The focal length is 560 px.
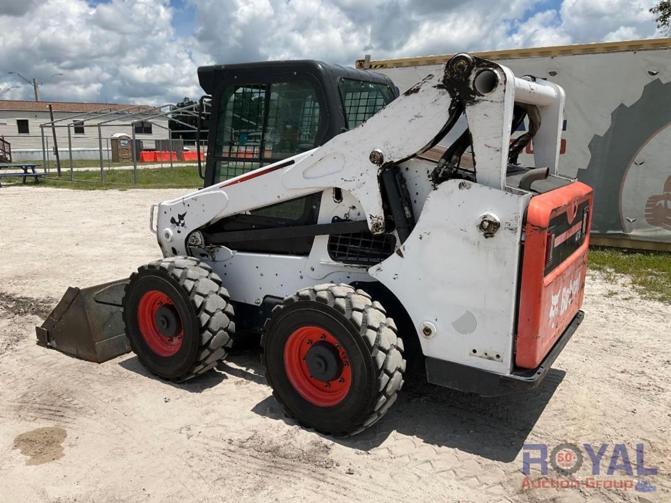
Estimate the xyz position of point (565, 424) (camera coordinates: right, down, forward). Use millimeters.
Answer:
(1546, 1164, 3760)

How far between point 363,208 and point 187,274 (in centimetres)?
145

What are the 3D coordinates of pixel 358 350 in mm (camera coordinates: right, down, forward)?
(135, 581, 3299)

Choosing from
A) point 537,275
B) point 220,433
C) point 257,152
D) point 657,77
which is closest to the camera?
point 537,275

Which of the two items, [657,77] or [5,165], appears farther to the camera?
[5,165]

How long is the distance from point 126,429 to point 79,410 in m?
0.50

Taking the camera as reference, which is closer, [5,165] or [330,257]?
[330,257]

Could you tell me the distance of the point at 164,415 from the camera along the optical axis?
12.6 ft

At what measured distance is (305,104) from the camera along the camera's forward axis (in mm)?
4027

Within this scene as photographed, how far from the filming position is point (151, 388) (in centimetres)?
428

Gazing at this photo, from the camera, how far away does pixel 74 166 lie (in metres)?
35.2

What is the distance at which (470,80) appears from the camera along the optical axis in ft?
9.91

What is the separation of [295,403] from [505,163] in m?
1.98

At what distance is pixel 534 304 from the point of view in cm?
306

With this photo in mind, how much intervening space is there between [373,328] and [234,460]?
3.71ft

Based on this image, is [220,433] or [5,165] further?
[5,165]

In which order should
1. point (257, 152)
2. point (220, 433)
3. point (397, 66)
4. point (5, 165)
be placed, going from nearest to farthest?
point (220, 433), point (257, 152), point (397, 66), point (5, 165)

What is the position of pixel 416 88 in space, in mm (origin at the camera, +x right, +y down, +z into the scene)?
(471, -950, 3275)

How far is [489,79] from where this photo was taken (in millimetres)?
2977

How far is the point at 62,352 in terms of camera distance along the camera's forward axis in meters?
4.93

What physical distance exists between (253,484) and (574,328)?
248 cm

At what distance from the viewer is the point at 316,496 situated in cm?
298

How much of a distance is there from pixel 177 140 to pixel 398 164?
32.8 meters
